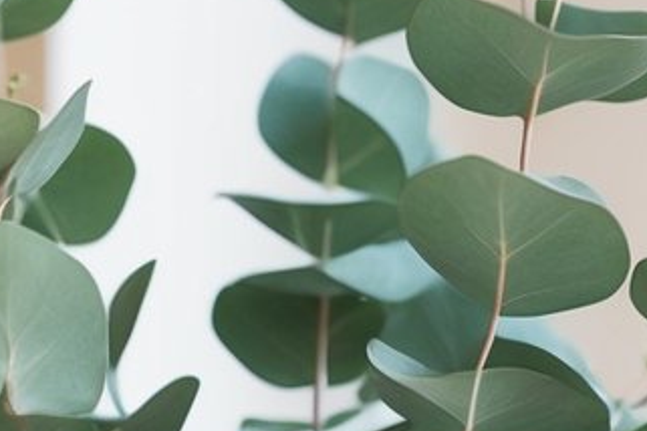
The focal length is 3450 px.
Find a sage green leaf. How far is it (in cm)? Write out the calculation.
Position in the image: (516, 59)
Edge pixels: (408, 45), (643, 73)
Span in pixels = √((643 − 408)² + (73 − 45)²) = 237 px
Physical span ≈ 5.5 cm
Distance from the camera = focal length × physical span / span in pixels = 3450 × 5.5 / 237 = 80.1 cm
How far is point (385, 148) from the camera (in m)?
0.990
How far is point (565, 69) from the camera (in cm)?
80.8
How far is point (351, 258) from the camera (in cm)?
94.1
